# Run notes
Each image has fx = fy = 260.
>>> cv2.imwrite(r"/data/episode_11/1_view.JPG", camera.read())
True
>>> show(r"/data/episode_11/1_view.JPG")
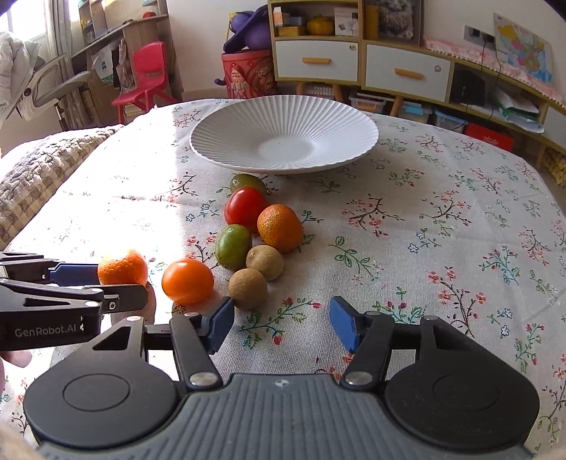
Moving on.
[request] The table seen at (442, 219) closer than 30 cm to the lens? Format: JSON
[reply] {"estimate": true}
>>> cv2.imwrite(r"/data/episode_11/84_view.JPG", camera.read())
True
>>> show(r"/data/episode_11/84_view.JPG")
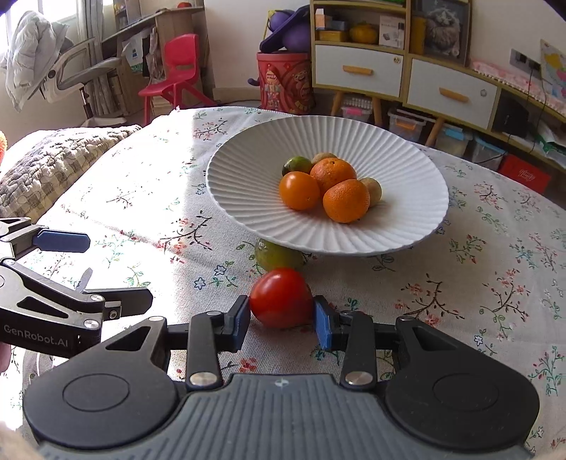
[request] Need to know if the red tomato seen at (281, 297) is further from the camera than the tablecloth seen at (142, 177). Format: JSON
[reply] {"estimate": false}
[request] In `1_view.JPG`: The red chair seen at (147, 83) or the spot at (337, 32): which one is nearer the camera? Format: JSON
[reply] {"estimate": "spot at (337, 32)"}
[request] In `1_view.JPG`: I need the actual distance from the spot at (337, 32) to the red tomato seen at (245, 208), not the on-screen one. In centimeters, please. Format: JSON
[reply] {"estimate_cm": 120.1}
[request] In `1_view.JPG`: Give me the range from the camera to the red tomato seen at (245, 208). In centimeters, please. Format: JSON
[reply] {"estimate_cm": 20.3}
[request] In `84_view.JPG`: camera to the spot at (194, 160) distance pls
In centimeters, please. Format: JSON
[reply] {"estimate_cm": 30.7}
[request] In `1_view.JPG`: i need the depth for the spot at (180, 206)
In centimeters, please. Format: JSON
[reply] {"estimate_cm": 25.0}
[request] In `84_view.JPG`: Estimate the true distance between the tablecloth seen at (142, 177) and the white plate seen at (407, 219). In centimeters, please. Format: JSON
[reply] {"estimate_cm": 29.7}
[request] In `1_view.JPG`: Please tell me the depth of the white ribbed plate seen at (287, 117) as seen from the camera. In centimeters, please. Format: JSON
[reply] {"estimate_cm": 33.3}
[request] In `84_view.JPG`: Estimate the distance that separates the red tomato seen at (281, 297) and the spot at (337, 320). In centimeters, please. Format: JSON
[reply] {"estimate_cm": 3.4}
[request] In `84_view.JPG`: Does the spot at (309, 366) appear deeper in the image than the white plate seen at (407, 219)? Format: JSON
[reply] {"estimate": false}
